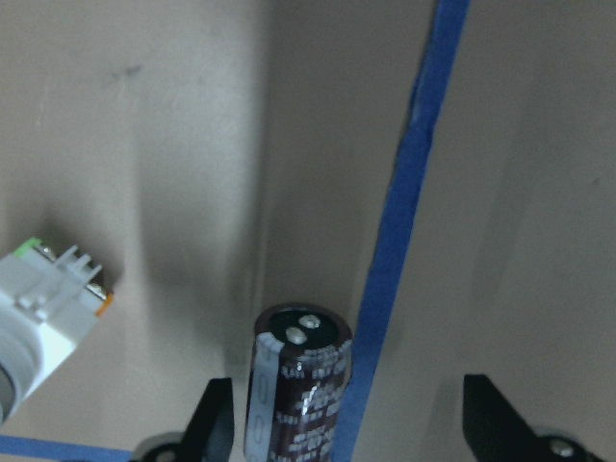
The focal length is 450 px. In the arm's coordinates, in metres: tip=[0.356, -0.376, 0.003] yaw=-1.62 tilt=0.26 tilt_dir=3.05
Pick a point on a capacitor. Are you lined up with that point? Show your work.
Capacitor: at (297, 385)
Spot straight below the gripper: (344, 381)
Error right in the image ≈ -0.016 m
Error up in the image ≈ 0.022 m
Image right, in the arm's axes = (cos(yaw), sin(yaw)) = (cos(-1.62), sin(-1.62)) = (-0.049, -0.999)
Image up, in the arm's axes = (-sin(yaw), cos(yaw)) = (0.999, -0.049)
Move = error right × image right + error up × image up = -0.016 × (-0.049, -0.999) + 0.022 × (0.999, -0.049) = (0.023, 0.015) m
Target = tip + move = (0.356, -0.376) + (0.023, 0.015) = (0.379, -0.361) m
Length of the move = √(0.023² + 0.015²) = 0.027 m
Lined up (within 0.02 m)? 0.027 ≥ 0.02, so no
